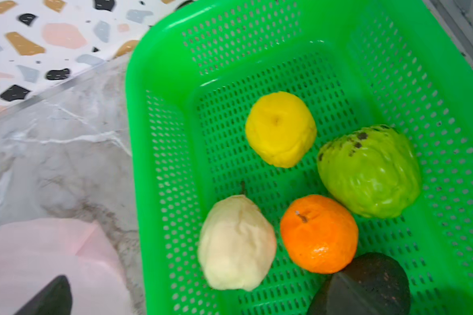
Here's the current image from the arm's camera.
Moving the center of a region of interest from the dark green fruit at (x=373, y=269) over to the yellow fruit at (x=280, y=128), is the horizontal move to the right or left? left
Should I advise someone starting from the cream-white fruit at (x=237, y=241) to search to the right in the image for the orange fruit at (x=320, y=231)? yes
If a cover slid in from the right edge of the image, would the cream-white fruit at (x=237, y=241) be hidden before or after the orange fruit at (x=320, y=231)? after
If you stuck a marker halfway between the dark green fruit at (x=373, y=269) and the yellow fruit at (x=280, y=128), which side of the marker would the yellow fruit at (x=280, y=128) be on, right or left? left
